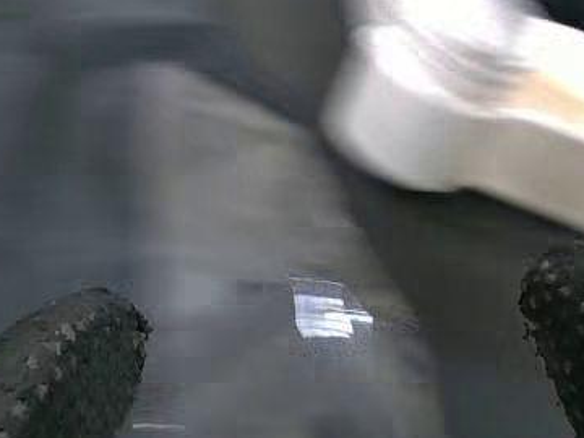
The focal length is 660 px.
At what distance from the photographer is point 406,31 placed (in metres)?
0.21

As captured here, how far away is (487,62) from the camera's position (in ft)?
0.68

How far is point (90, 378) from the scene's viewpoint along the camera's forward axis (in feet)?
0.26

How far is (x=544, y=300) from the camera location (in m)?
0.09

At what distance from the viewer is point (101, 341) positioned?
0.09m

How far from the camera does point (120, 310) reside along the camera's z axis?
9.3 cm

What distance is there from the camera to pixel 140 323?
102 millimetres
